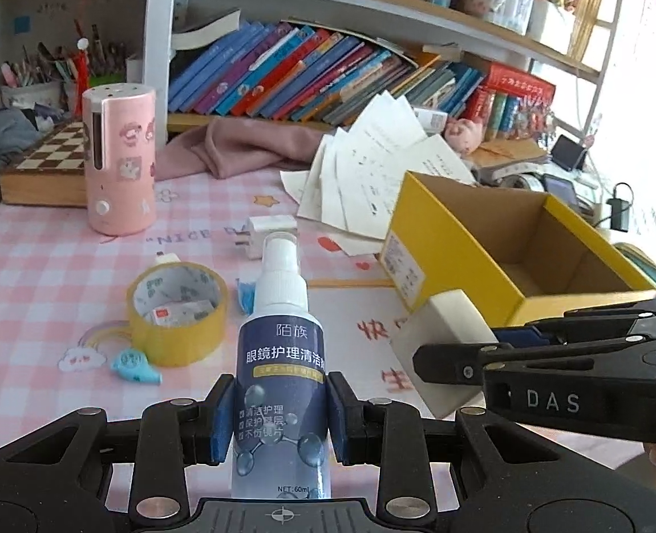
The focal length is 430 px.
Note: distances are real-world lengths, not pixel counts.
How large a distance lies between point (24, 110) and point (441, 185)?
2.385 ft

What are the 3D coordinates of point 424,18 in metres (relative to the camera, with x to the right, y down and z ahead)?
(0.209, -0.509, 0.758)

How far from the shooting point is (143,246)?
1.450ft

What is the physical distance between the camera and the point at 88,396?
0.273 meters

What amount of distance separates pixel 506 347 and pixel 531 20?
838mm

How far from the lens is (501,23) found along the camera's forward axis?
66.7 centimetres

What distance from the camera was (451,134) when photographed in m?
0.809

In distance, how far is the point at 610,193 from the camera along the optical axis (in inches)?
29.17

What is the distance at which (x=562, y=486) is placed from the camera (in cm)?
6.0

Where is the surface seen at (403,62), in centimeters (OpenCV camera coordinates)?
(15.7, -40.7, 77.7)

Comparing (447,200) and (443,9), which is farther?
(443,9)

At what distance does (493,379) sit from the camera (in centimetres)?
13.0

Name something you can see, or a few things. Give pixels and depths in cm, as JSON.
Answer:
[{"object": "pink checked tablecloth", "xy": [15, 309], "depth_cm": 32.0}]

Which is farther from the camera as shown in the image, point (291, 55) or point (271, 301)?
point (291, 55)

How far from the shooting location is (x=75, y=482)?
58 mm

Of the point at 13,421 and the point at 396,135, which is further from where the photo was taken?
the point at 396,135

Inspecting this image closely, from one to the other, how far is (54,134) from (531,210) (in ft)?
2.387

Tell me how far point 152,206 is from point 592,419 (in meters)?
0.478
